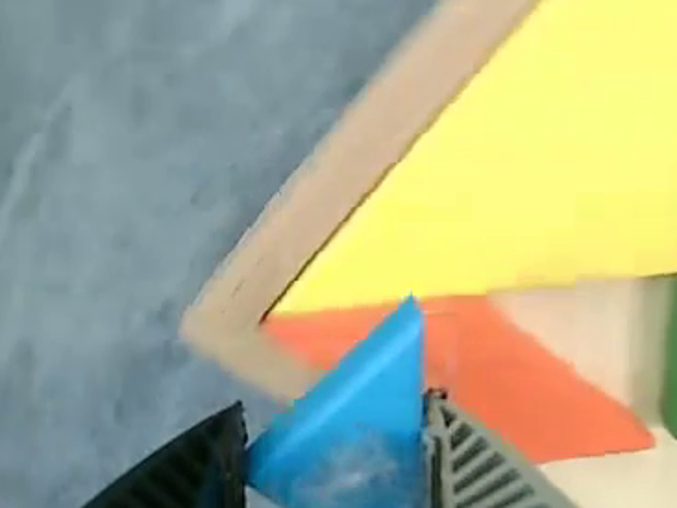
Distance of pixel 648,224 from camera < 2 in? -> no
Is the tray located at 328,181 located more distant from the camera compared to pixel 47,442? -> no
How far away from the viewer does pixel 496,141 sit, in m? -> around 0.131 m
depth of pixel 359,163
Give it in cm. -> around 13.1 cm
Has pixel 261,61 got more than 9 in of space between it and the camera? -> no
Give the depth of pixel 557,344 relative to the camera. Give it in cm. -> around 15.2 cm
